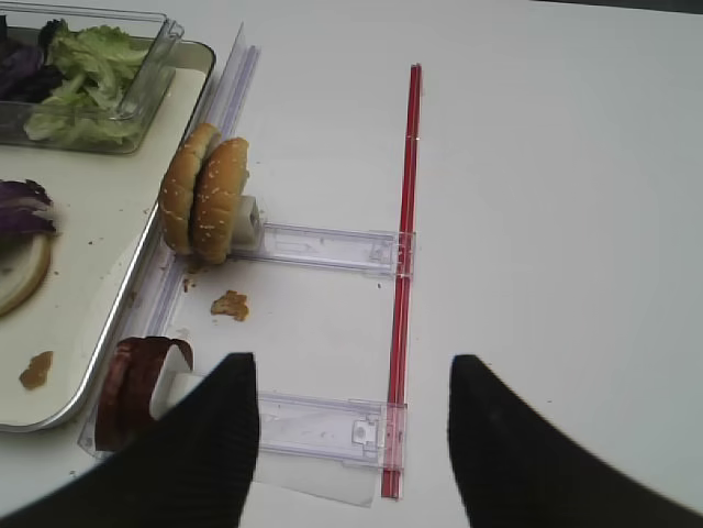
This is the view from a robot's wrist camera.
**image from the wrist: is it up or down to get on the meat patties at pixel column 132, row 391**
Down

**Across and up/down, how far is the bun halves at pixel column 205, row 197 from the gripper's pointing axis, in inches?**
3.5 inches to the left and 1.0 inches down

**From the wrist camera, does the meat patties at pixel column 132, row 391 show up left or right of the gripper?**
Left

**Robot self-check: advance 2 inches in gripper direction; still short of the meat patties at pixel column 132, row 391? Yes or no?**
Yes

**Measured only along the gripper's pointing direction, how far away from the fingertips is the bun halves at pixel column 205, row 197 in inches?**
8.3 inches

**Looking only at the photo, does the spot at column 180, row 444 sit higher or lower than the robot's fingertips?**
Lower

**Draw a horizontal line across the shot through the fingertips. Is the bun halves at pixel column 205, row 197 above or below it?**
Above

